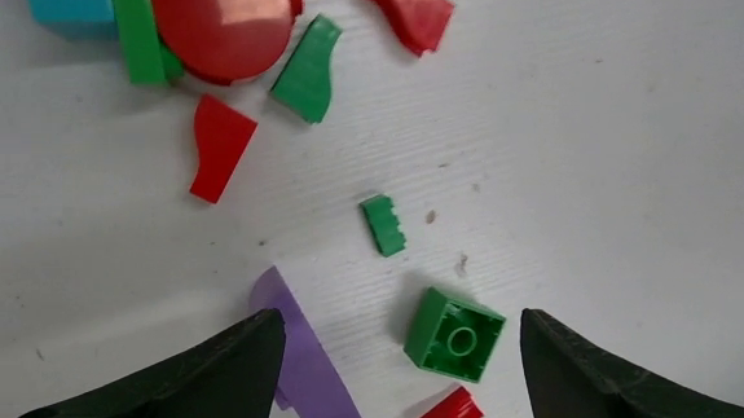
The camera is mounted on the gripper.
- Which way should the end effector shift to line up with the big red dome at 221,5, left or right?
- left
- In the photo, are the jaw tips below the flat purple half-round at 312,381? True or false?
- false
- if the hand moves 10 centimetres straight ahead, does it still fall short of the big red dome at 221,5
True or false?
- false
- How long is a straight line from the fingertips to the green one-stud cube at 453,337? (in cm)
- 8 centimetres
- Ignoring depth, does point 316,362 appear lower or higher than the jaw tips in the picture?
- lower
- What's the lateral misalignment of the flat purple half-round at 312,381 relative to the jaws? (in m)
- left: 0.03 metres
